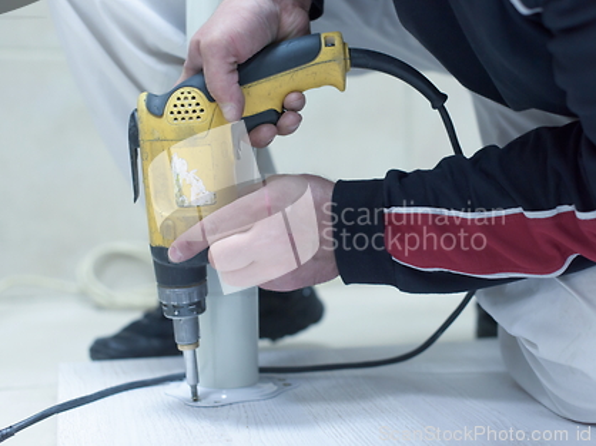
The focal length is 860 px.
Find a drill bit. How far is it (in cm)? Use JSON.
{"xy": [191, 371], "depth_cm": 82.8}
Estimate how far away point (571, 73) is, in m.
0.65
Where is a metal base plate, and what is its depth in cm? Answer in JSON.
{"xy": [233, 393], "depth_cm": 85.5}
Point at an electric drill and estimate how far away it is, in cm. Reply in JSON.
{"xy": [211, 161], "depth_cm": 74.8}
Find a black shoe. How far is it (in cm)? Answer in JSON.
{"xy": [161, 328], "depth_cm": 104.5}
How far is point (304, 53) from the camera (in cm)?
76.3
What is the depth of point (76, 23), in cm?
88.7
